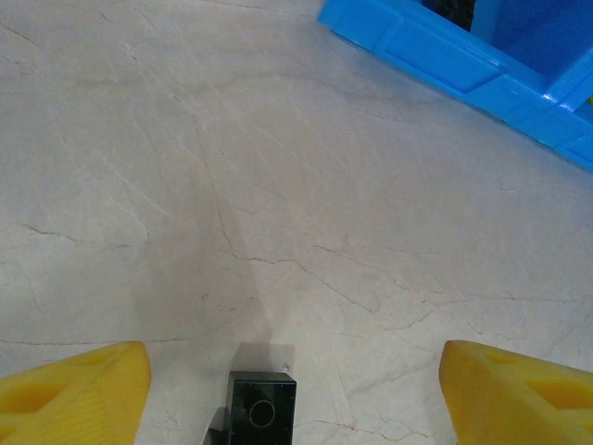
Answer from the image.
How far should I advance the hand so its fingertips are level with the black brick at (x=262, y=409)?
Answer:
about 2.0 inches
To line the tool tip up with the black brick at (x=262, y=409), do you move up or down in the image?
Answer:
down
Must the end effector translate rightward to align with the black brick at (x=262, y=409)?
Answer:
nope
